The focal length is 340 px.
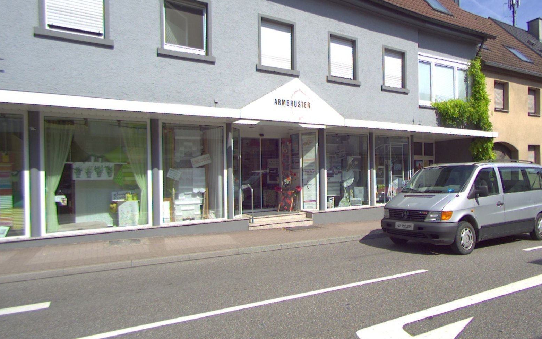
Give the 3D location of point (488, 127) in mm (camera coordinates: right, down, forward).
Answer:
(9293, -1744, 13932)

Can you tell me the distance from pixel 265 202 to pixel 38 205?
264 inches

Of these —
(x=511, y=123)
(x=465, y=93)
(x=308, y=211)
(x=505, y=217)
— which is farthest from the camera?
(x=511, y=123)

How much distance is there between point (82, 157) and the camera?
26.7 feet

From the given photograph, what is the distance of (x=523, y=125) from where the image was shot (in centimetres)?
1534

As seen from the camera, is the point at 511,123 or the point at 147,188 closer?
the point at 147,188

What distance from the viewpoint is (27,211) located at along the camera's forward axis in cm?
715

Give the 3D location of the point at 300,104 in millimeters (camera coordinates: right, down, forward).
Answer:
(780, -1632, 8920)

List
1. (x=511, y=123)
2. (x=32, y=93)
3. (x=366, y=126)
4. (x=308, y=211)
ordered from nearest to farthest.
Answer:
1. (x=32, y=93)
2. (x=308, y=211)
3. (x=366, y=126)
4. (x=511, y=123)

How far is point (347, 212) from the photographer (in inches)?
425

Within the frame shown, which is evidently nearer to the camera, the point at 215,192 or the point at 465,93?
the point at 215,192

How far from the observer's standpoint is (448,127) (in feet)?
38.8

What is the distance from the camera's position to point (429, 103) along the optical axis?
12638 millimetres

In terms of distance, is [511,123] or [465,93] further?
[511,123]

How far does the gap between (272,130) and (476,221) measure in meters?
6.48

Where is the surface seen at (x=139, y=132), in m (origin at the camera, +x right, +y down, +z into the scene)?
(-3.09, -0.84, 8.35)

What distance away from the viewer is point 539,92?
16.0m

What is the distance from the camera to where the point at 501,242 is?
277 inches

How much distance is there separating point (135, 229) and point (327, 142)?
6.51 meters

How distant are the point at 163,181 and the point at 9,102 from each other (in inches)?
137

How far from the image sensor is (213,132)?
30.6 feet

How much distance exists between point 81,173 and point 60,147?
0.70 meters

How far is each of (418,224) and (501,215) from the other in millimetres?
1995
